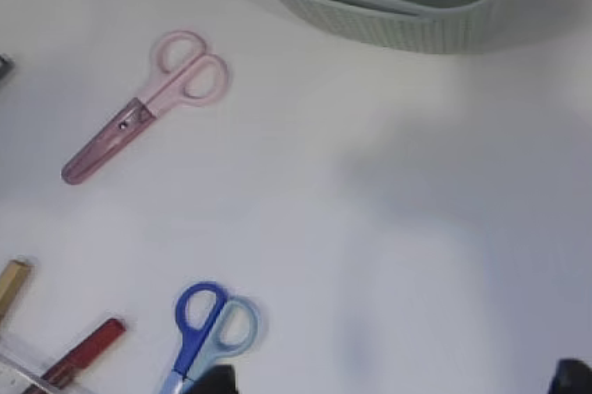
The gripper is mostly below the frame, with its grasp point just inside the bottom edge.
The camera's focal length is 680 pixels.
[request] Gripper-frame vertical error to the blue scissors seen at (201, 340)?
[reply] Down: 5.9 in
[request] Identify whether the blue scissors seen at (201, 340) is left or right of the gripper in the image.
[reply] Left
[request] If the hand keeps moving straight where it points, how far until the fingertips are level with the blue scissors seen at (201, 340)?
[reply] Roughly 9.8 in
